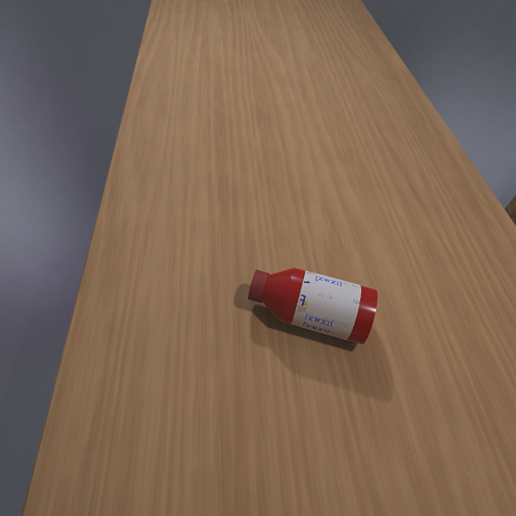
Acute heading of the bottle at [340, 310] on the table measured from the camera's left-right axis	16 deg
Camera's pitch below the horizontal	51 deg
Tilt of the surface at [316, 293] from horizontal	18 deg
